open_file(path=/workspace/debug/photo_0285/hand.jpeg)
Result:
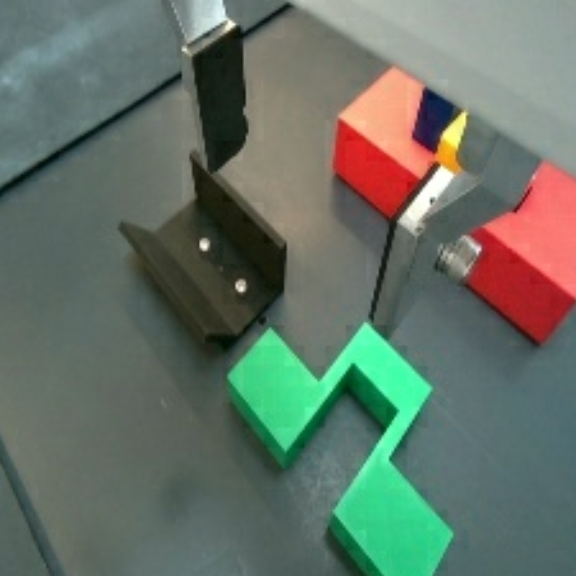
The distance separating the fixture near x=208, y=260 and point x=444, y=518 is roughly 24.5cm.
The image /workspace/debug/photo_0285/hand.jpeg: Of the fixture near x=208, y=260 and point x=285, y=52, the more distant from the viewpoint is point x=285, y=52.
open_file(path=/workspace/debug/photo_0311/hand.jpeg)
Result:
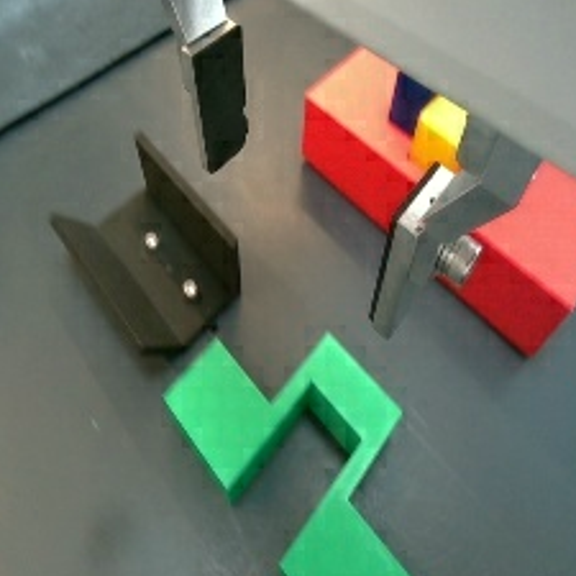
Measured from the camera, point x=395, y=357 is 29.6cm away.
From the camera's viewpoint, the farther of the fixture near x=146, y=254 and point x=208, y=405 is the fixture near x=146, y=254.
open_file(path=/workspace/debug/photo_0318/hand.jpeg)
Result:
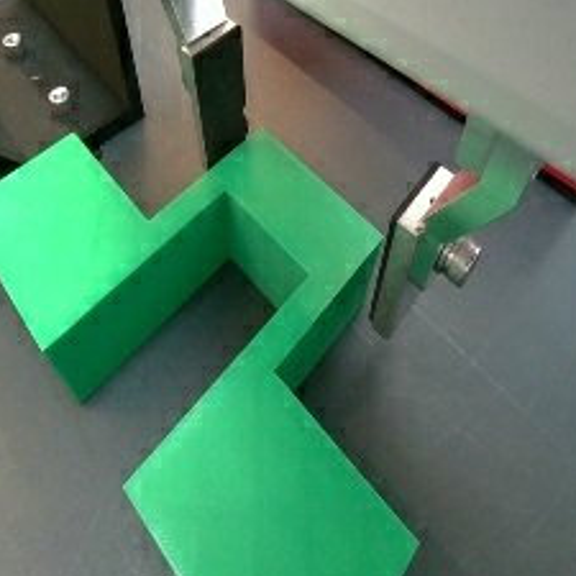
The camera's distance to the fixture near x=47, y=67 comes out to 21.1cm.
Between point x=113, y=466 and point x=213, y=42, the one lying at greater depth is point x=213, y=42.
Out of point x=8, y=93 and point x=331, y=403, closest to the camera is point x=331, y=403.
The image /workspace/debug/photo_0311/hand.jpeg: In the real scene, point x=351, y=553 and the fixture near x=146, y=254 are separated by 22.4cm, point to point.
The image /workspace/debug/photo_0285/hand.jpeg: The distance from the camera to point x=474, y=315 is 35.3cm.
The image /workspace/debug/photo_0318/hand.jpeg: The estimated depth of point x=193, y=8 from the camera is 14.8cm.
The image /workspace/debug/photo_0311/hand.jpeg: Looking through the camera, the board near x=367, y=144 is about 31.8cm away.
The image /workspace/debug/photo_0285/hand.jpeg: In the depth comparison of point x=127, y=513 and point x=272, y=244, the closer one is point x=127, y=513.
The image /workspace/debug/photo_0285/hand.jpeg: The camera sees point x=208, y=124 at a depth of 15.3cm.
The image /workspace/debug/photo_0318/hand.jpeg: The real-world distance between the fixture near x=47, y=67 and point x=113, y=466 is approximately 17.2cm.
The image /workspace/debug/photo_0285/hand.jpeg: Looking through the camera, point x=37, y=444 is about 28.9cm away.
